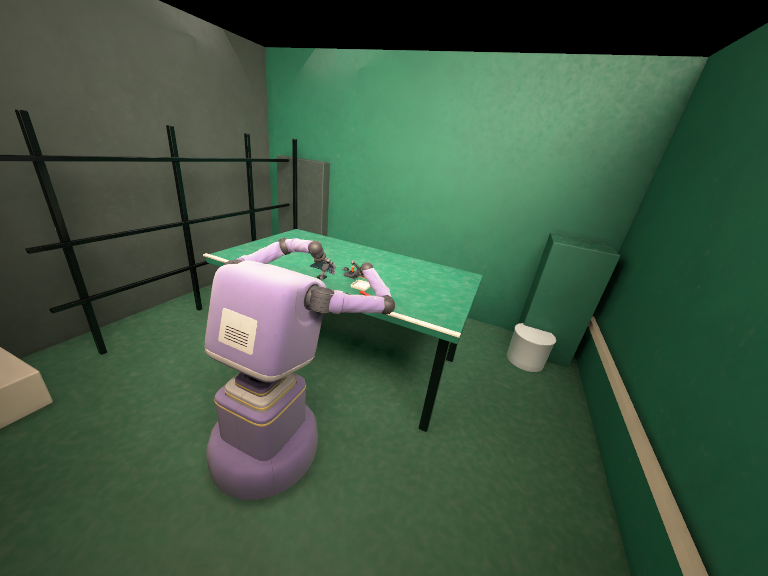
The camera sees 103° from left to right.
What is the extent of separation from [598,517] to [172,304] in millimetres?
3667

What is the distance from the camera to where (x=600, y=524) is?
160.1cm

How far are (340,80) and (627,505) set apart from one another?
395.7 centimetres

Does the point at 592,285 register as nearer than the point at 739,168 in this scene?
No

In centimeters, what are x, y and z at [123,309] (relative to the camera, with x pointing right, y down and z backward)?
(-229.8, 19.0, -269.8)

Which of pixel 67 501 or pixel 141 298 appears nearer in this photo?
pixel 67 501

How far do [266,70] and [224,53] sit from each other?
1.788ft

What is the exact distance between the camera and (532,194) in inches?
109.81

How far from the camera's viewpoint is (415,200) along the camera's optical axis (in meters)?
3.23

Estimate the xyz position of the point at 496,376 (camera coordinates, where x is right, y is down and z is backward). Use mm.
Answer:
(953, 749, -2590)

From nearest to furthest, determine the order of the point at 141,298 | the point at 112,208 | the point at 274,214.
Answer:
the point at 112,208 → the point at 141,298 → the point at 274,214

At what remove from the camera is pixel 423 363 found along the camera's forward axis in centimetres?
263.4

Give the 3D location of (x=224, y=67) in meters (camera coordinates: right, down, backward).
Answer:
(-1.538, -2.127, -2.950)

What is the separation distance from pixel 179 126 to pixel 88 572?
9.985ft

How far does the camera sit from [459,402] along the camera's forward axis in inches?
89.37

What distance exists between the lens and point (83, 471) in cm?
154.3

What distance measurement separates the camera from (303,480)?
1.63m

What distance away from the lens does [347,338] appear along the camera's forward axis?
283.6 cm

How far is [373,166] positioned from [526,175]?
1521 millimetres

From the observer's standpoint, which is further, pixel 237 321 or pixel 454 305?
pixel 454 305

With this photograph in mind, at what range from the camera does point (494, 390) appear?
2431mm

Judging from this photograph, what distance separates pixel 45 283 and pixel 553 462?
11.984ft

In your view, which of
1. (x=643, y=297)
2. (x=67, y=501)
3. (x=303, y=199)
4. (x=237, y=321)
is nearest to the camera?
(x=237, y=321)
